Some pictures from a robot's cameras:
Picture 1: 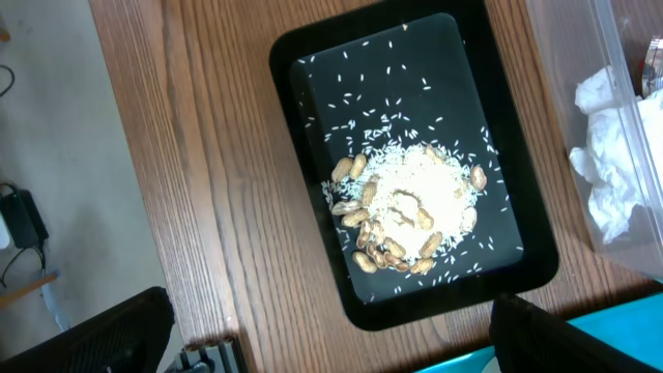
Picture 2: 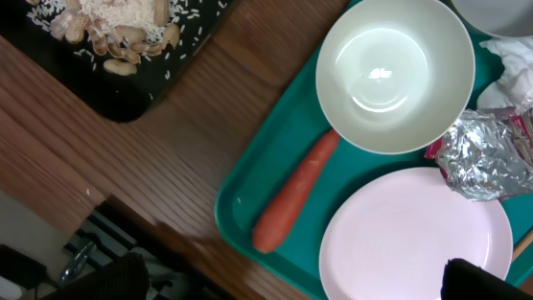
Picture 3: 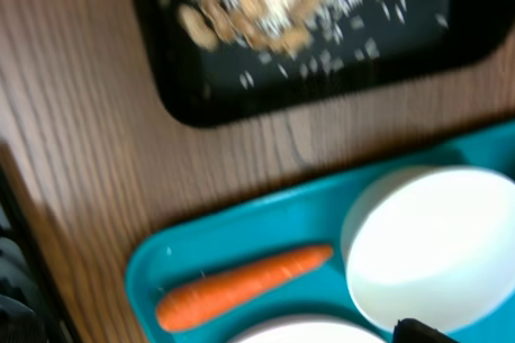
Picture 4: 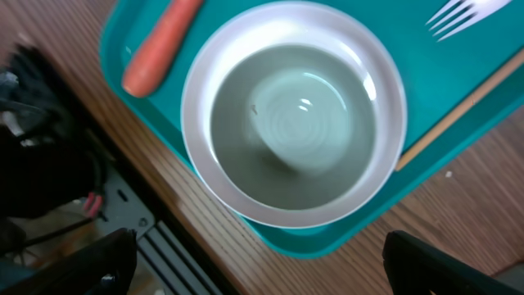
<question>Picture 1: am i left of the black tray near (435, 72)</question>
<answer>yes</answer>
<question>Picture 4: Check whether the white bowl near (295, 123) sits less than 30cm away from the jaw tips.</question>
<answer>yes</answer>
